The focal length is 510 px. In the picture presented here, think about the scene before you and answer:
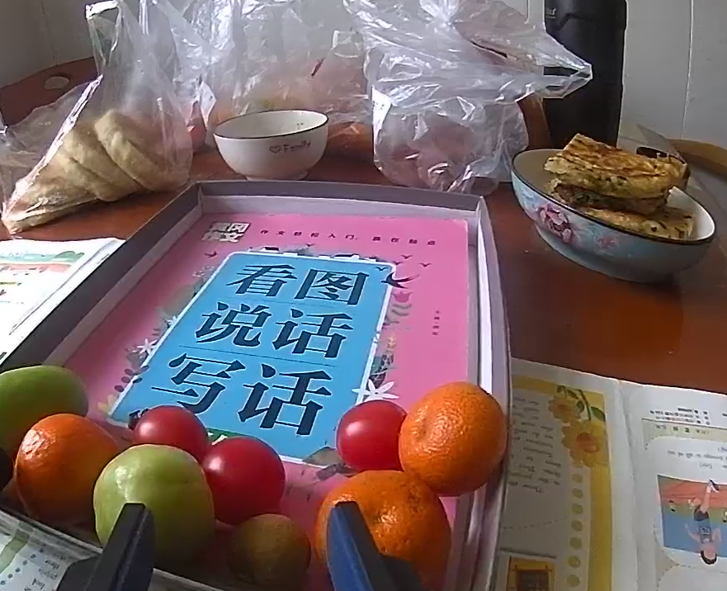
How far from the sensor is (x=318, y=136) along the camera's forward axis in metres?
0.467

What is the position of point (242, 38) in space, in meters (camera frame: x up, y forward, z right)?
(0.270, 0.467, -0.108)

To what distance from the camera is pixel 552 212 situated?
0.347m

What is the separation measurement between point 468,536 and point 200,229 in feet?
0.991

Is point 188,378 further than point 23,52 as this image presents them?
No

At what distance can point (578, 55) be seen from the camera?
0.502m

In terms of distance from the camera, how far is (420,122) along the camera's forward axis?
1.391 ft

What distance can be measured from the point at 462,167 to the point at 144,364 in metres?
0.319

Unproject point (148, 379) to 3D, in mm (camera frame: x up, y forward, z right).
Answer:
(-41, 235, -107)

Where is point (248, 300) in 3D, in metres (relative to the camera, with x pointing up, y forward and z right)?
(-0.002, 0.296, -0.068)

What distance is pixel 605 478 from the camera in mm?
204

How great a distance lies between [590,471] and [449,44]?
36.2cm

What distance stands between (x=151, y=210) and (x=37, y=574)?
1.224 feet

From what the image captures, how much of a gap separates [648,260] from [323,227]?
24.0cm

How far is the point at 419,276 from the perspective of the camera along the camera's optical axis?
321mm

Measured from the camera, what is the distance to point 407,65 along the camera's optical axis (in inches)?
16.71

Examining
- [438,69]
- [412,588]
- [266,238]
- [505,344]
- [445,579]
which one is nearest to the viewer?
[412,588]

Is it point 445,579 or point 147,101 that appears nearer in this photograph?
point 445,579

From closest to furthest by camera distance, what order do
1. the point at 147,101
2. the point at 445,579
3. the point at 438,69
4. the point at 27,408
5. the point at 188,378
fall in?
the point at 445,579 → the point at 27,408 → the point at 188,378 → the point at 438,69 → the point at 147,101

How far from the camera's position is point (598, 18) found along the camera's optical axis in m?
0.471

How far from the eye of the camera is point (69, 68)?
3.460 ft

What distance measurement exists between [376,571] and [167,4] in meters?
0.524

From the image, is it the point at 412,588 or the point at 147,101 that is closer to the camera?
the point at 412,588
